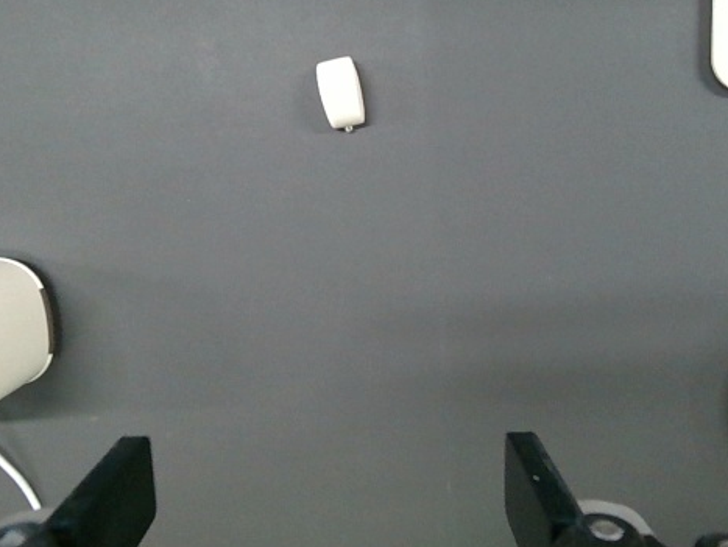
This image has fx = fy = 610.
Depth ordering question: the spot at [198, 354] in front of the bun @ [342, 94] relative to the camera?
no
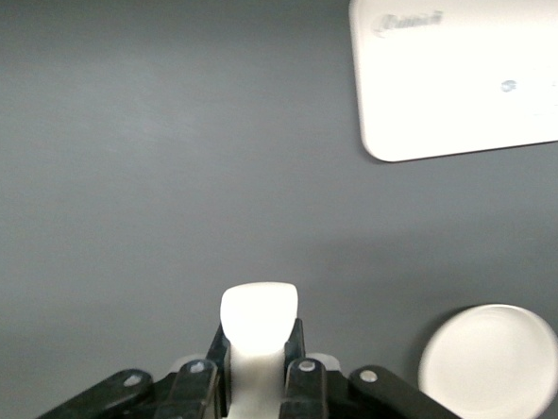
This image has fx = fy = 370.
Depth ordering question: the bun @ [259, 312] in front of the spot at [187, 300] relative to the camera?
yes
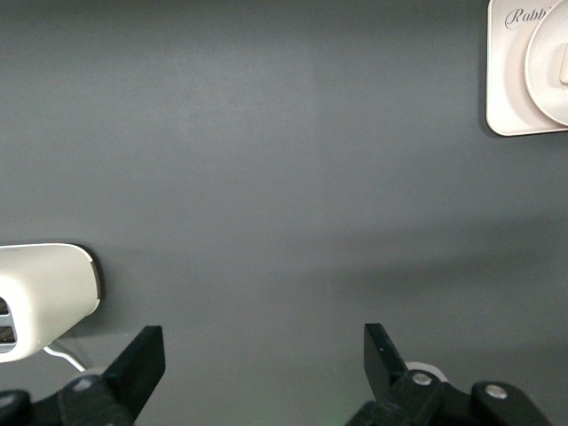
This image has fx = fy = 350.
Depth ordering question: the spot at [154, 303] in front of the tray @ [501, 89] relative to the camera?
no
